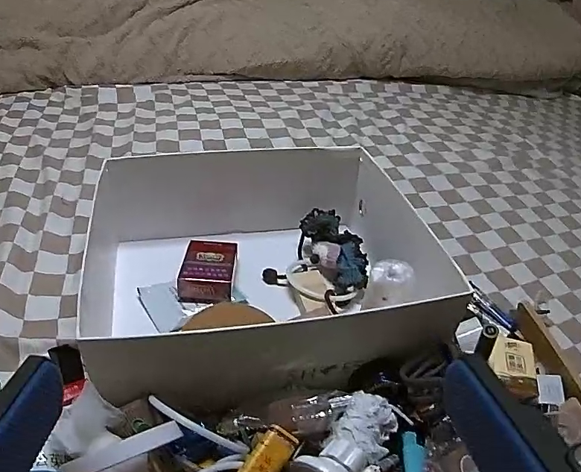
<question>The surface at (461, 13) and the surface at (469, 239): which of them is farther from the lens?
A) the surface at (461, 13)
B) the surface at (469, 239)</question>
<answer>A</answer>
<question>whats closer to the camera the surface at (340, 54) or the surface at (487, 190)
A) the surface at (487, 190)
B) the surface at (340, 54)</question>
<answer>A</answer>
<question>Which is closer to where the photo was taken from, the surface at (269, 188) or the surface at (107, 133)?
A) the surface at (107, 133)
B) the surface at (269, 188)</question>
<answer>B</answer>
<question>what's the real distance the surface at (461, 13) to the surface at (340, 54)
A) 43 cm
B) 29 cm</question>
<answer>A</answer>
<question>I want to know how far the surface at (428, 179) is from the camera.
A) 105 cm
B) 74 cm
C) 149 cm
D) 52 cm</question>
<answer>B</answer>
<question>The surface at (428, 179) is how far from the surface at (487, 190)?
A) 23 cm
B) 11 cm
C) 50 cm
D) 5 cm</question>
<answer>B</answer>
